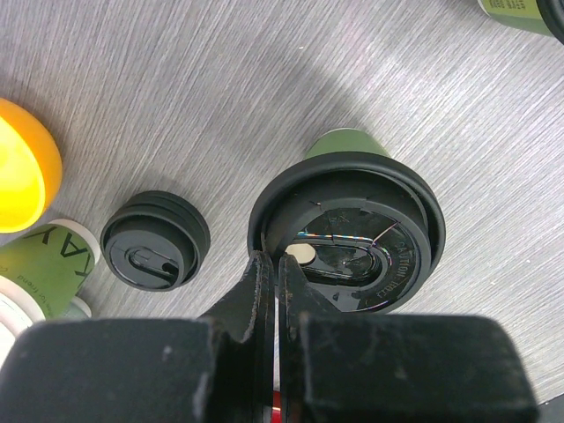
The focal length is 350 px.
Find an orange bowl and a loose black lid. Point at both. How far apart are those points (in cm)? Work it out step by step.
Orange bowl: at (21, 167), depth ~ 29.0 cm
Loose black lid: at (155, 240), depth ~ 28.2 cm
Offset in the image plane ~ 13.2 cm
Depth offset = 29.0 - 28.2 = 0.8 cm
Total distance = sqrt(offset in the image plane**2 + depth offset**2) = sqrt(13.2**2 + 0.8**2) = 13.2 cm
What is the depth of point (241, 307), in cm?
8.5
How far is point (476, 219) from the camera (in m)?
0.29
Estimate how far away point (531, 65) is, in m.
0.23
